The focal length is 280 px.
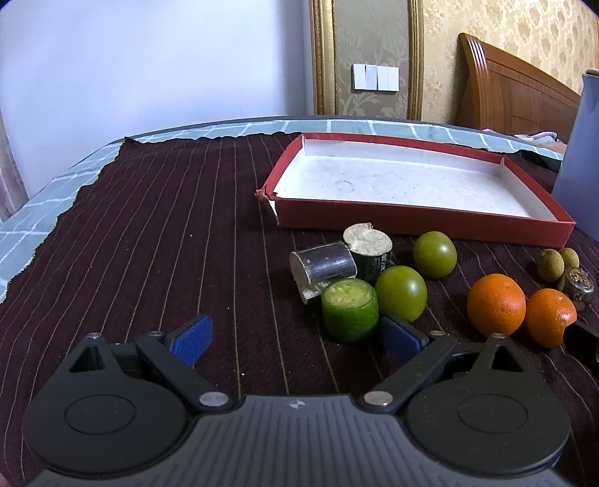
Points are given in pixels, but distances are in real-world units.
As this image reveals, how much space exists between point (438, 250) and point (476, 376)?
0.13 meters

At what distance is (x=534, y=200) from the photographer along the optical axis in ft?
0.84

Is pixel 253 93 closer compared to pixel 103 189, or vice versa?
pixel 103 189

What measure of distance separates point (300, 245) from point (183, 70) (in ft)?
2.86

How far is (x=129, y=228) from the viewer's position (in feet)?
0.87

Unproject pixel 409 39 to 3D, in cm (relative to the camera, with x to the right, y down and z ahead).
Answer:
(39.5, -73.0, 71.8)

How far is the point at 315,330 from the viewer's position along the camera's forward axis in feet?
0.54

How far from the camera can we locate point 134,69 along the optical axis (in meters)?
0.69

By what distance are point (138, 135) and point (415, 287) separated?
0.83 metres

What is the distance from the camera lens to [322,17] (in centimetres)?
62.9

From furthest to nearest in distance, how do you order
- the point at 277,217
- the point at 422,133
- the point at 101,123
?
the point at 101,123
the point at 422,133
the point at 277,217

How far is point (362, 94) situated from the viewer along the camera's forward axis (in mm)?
819

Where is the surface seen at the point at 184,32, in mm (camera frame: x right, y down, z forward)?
(-367, -708, 660)

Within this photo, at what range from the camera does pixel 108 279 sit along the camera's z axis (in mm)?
203

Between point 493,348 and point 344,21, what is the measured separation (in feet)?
3.15

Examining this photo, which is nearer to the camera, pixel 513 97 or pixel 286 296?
pixel 286 296

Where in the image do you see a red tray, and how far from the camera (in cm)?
(423, 224), 21.4 cm

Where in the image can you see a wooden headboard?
(517, 86)

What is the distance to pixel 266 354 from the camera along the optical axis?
151 mm
